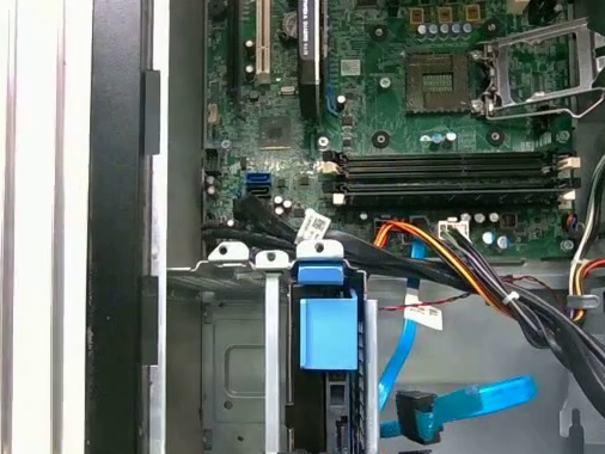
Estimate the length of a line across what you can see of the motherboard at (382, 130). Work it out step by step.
Physical size ≈ 24.3 cm
Edges: (206, 130), (572, 130)
Size in pixels = 572 − 206 = 366 px
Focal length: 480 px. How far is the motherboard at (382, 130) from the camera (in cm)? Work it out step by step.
Distance = focal length × physical size / size in pixels = 480 × 24.3 / 366 = 31.9 cm
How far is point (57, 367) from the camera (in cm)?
34.7
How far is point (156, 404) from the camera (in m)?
0.168
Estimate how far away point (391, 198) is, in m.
0.293
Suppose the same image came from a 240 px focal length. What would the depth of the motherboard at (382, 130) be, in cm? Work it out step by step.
Distance = focal length × physical size / size in pixels = 240 × 24.3 / 366 = 15.9 cm
